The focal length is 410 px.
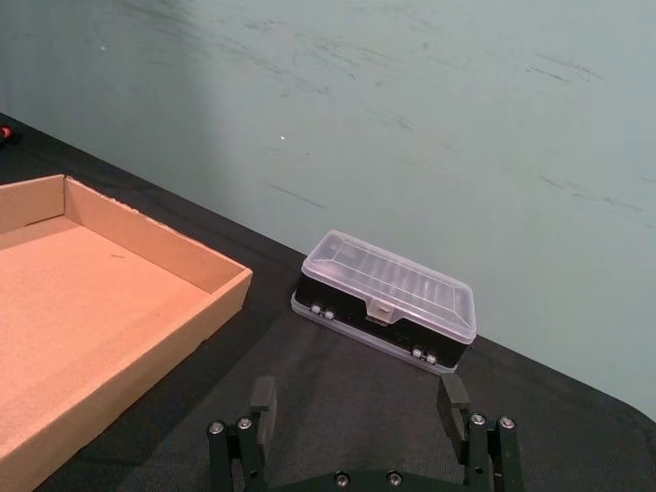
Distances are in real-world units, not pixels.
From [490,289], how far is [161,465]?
579 millimetres

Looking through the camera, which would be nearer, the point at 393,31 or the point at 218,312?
the point at 218,312

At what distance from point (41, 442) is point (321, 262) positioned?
0.23 m

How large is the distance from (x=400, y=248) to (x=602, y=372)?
0.38 m

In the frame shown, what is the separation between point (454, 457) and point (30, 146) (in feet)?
1.78

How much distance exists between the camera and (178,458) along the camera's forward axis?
0.709 ft

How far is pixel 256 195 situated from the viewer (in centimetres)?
75.2

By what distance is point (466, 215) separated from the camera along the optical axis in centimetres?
63.5

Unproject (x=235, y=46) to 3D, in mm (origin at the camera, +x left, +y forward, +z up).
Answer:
(154, 669, 334)

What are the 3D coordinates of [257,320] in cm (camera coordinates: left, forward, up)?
(5.8, 33.6, -6.1)

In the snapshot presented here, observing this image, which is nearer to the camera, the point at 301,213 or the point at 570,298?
the point at 570,298

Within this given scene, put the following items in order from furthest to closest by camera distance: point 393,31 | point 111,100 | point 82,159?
point 111,100 → point 393,31 → point 82,159

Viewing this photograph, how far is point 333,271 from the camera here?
34.7 centimetres

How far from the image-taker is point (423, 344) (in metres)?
0.33

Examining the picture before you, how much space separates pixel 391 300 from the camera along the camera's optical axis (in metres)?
0.33

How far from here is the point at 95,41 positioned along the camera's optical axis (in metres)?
0.75

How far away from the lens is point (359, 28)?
595mm

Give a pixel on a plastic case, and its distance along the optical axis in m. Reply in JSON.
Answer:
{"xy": [390, 301], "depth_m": 0.332}
